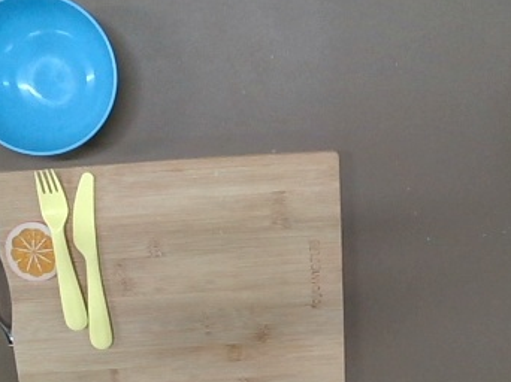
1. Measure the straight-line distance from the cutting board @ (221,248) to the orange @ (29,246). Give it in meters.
approx 0.183 m
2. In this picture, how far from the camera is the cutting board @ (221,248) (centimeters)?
It's roughly 55.3 cm from the lens.
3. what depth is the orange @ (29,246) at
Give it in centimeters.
I'd estimate 54.9 cm.
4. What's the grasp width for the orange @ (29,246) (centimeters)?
Around 4.5 cm, I'd say.
